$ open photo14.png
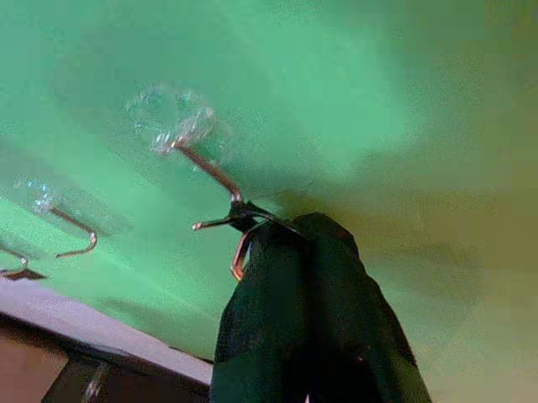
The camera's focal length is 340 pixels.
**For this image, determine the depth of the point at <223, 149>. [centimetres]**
~8.5 cm

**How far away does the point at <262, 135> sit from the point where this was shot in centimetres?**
~7.9 cm

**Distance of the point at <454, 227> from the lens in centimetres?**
~8.7 cm

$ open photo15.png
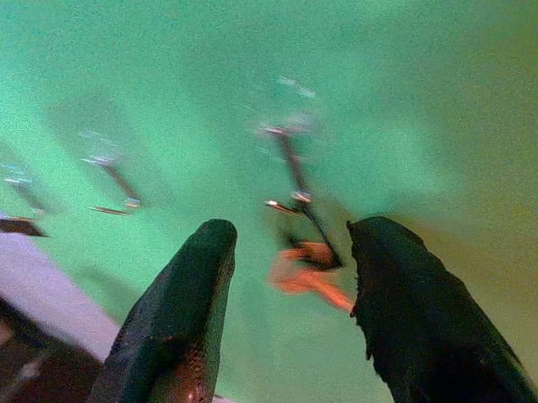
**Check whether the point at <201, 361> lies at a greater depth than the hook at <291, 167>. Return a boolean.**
false

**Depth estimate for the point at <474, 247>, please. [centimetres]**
~9.8 cm

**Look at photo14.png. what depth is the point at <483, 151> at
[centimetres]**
~6.7 cm

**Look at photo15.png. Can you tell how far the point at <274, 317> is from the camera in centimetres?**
~17.7 cm

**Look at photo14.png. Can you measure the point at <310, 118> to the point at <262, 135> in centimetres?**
~1.3 cm

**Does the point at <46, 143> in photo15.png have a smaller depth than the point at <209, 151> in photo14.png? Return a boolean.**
false

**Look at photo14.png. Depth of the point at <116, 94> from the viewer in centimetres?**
~8.0 cm

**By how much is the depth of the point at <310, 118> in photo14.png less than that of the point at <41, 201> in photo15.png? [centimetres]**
15.7 cm

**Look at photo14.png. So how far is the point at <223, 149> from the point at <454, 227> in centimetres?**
~6.3 cm

